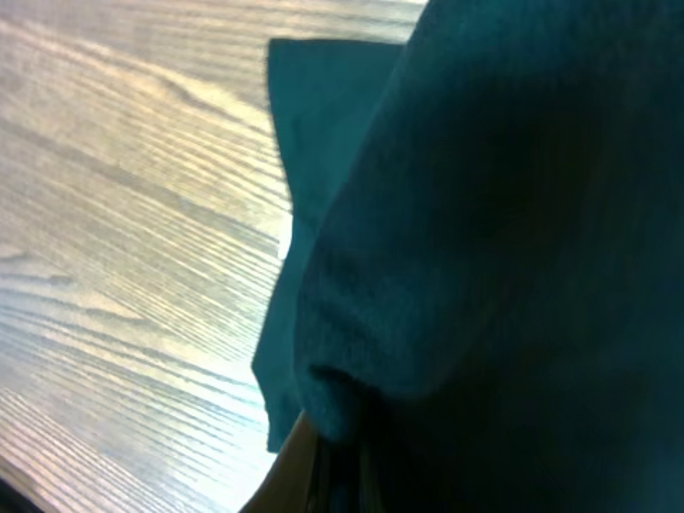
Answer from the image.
pixel <117, 371> distance from viewpoint (meters)	0.335
pixel <270, 479> observed depth (meters)	0.062
pixel <193, 292> depth (meters)	0.303
lens-to-pixel <76, 184> distance (meters)	0.327
deeper of pixel <211, 231> and pixel <50, 308>	pixel <50, 308>
lens-to-pixel <34, 117> distance (meters)	0.334
